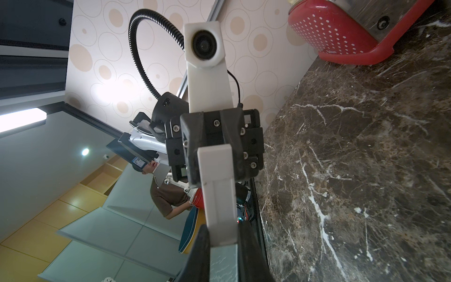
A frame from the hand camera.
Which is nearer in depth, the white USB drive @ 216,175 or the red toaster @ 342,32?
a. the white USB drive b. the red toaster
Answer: a. the white USB drive
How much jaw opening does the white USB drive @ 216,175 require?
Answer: 0.018 metres.
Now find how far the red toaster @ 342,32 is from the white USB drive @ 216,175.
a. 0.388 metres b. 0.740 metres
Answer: a. 0.388 metres
